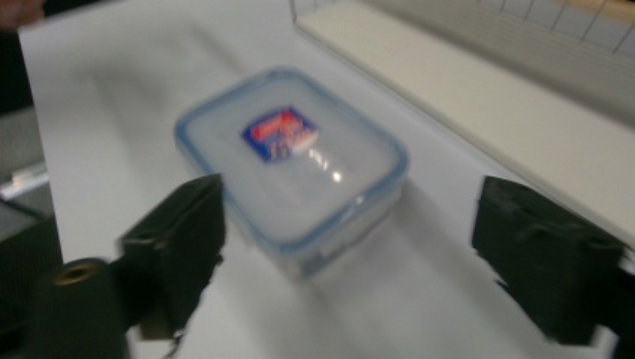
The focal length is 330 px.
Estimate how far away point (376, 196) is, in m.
0.153
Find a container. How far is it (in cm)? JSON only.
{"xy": [292, 163], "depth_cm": 16.5}
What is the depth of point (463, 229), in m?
0.191
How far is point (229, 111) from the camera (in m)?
0.198
